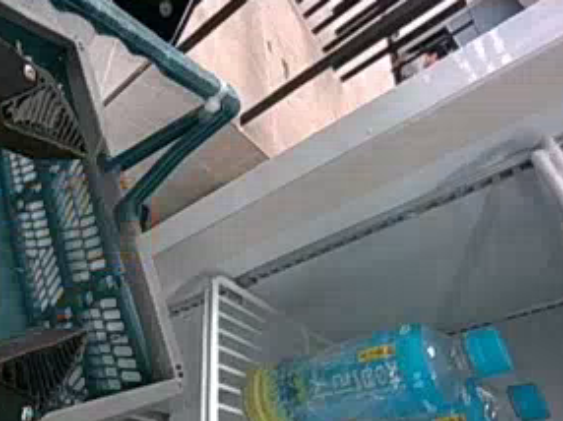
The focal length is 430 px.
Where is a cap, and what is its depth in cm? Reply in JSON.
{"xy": [487, 351], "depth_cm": 29.7}
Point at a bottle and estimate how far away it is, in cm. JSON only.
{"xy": [392, 376], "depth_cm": 30.6}
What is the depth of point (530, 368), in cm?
51.6
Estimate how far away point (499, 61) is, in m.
0.264
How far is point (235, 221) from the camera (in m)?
0.370
